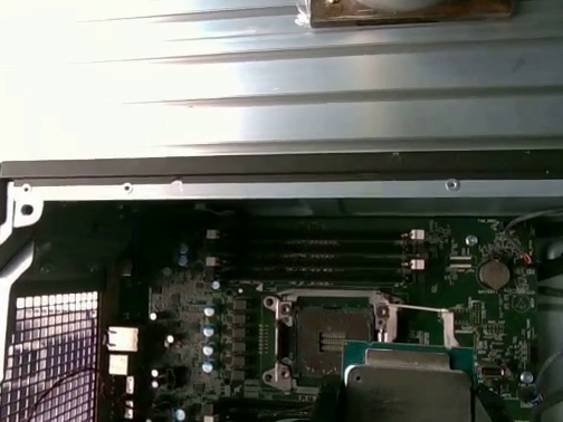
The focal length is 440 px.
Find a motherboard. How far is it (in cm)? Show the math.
Pixel: (258, 299)
Endpoints: (154, 337), (536, 312)
Span in pixels = sqrt((536 - 154)^2 + (337 - 312)^2) = 383 px
Real span: about 27.9 cm
Depth = focal length * real span / span in pixels = 440 * 27.9 / 383 = 32.1 cm
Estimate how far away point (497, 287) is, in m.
0.306
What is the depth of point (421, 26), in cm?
35.2
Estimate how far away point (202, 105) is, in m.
0.368
